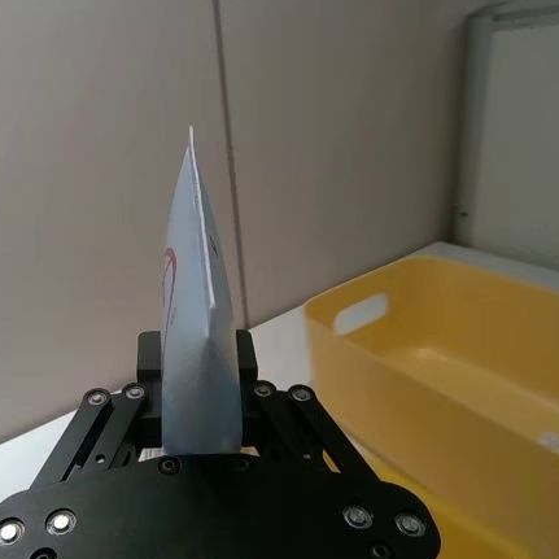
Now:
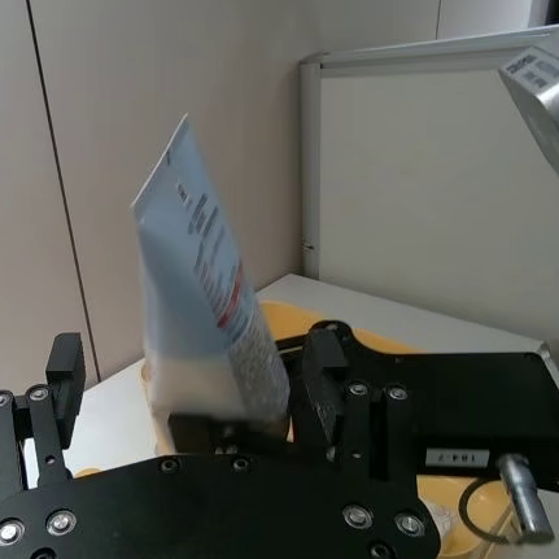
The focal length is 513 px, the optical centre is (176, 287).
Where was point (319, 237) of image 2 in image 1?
[475, 203]
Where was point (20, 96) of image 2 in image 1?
[201, 55]
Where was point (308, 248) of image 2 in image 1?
[460, 215]
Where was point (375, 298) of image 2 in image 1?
[536, 269]
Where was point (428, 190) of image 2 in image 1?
out of view
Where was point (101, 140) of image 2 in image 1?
[268, 97]
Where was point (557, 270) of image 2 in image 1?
out of view
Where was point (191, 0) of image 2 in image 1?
out of view
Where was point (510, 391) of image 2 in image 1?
out of view
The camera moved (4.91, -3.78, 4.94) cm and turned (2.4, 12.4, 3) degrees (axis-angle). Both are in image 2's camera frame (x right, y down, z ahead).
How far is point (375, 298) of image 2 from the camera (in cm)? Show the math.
In image 1: (536, 269)
Lens distortion: too large to triangulate
Estimated depth ≈ 85.6 cm
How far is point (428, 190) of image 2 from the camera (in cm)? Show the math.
In image 1: out of view, so can't triangulate
Estimated depth ≈ 73.9 cm
